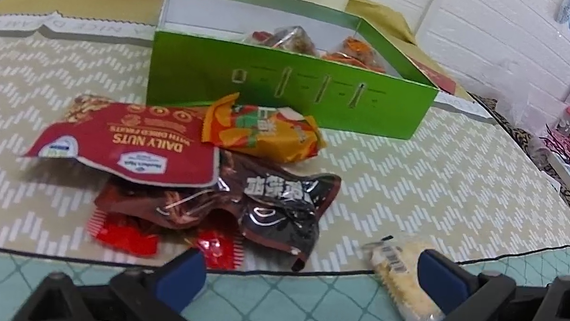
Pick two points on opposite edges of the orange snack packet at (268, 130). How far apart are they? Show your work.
Actual size ≈ 9.4 cm
Endpoints: (206, 114), (325, 146)
Size in the image = √((325 - 206)² + (146 - 114)²) = 123 px
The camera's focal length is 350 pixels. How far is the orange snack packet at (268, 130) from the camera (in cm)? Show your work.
Distance from the camera = focal length · actual size / size in the image = 350 · 9.4 / 123 = 26.7 cm
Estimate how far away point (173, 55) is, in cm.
24.3
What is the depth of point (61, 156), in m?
0.174
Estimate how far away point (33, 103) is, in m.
0.214
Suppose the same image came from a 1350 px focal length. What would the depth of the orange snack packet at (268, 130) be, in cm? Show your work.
Distance from the camera = focal length · actual size / size in the image = 1350 · 9.4 / 123 = 103.2 cm
